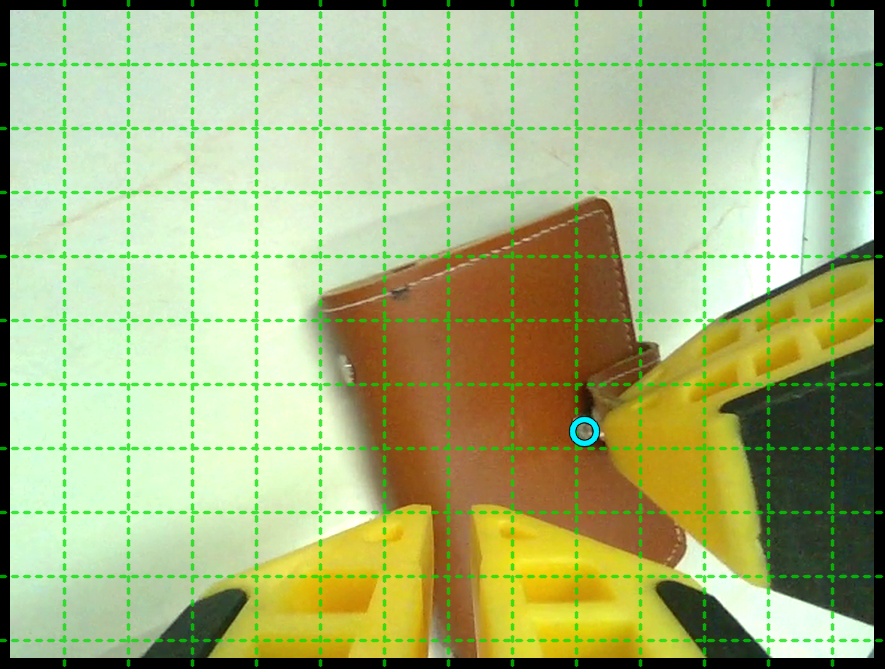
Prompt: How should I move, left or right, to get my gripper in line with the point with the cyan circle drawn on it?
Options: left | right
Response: right

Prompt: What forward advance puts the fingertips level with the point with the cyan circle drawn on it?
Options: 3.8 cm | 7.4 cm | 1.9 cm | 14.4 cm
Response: 3.8 cm

